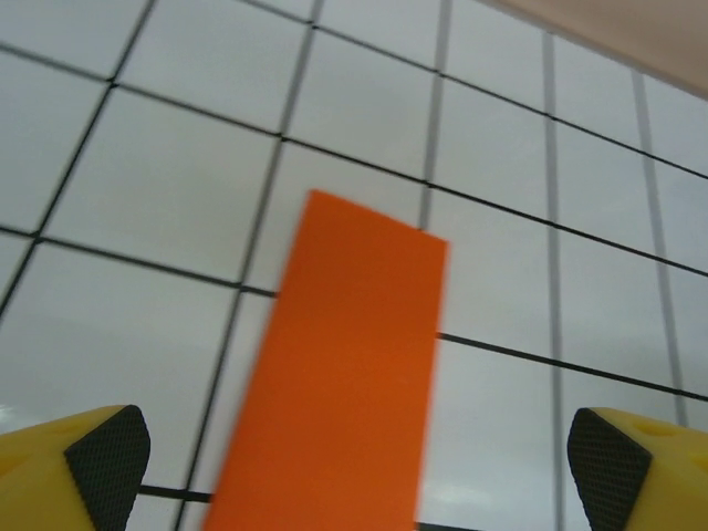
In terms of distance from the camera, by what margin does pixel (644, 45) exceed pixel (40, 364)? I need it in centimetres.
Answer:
I'd say 22.1 centimetres.
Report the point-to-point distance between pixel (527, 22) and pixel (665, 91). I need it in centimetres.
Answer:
Somewhere around 15.4 centimetres.
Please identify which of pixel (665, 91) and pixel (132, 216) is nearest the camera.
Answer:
Pixel (132, 216) is the nearer one.
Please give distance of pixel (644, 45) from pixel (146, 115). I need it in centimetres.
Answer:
Straight line: 44.9 centimetres.
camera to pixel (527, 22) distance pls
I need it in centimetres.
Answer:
38.4 centimetres.
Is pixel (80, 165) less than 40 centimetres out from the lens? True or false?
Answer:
true
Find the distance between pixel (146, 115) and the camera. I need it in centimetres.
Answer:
24.9 centimetres or so.
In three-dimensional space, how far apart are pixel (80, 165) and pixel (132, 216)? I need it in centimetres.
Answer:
3.9 centimetres
